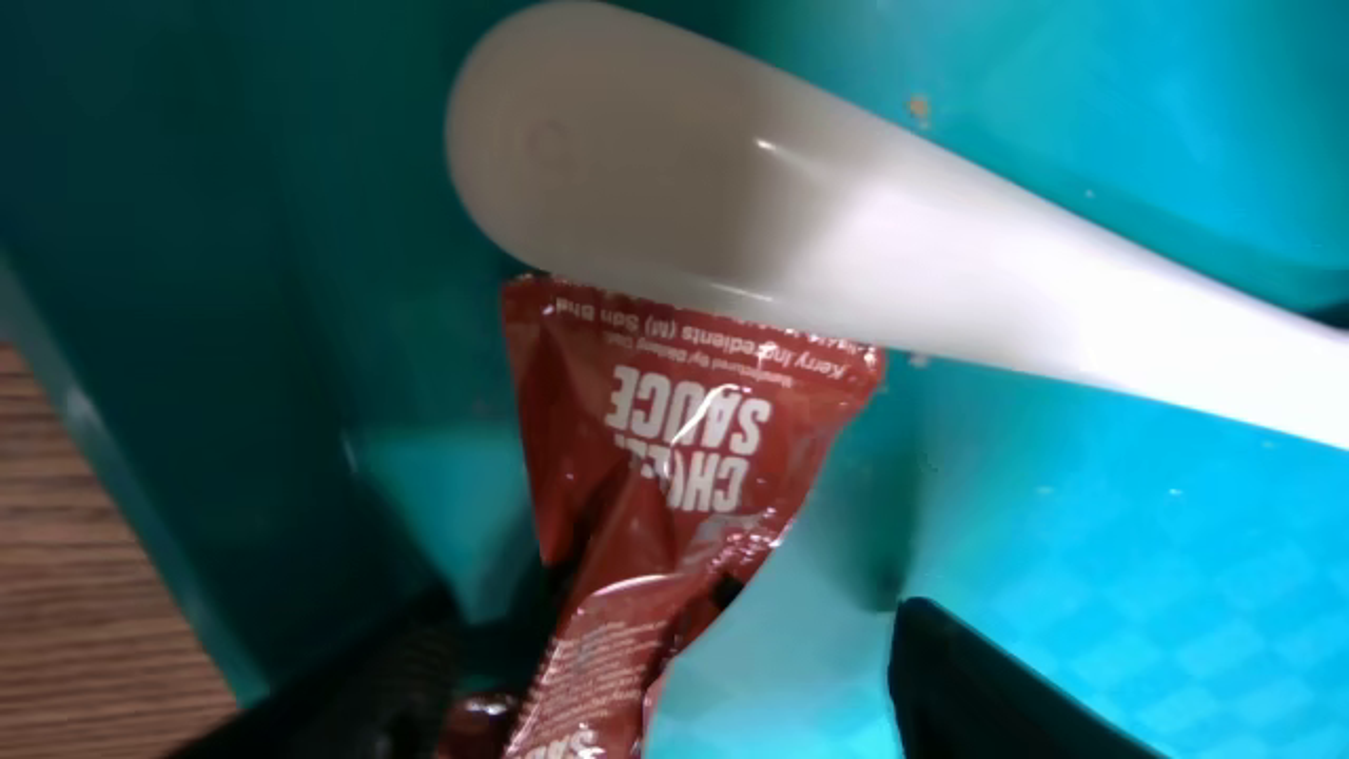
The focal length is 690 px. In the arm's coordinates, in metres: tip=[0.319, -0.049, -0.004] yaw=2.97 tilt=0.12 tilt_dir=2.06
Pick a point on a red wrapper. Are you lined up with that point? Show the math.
Red wrapper: pixel (686, 403)
Where the gripper would land: (670, 623)
Offset right in the picture: about 0.001 m
Offset up in the picture: about 0.041 m
Picture right, in the arm's axes = (cos(yaw), sin(yaw)) = (cos(2.97), sin(2.97)) = (-0.985, 0.171)
Picture up, in the arm's axes = (-sin(yaw), cos(yaw)) = (-0.171, -0.985)
Move = offset right * picture right + offset up * picture up = 0.001 * (-0.985, 0.171) + 0.041 * (-0.171, -0.985) = (-0.008, -0.040) m
Target = tip + move = (0.319, -0.049) + (-0.008, -0.040) = (0.311, -0.089) m
Length of the move = sqrt((-0.008)^2 + (-0.040)^2) = 0.041 m
Lined up (within 0.02 m)? 0.041 >= 0.02, so no
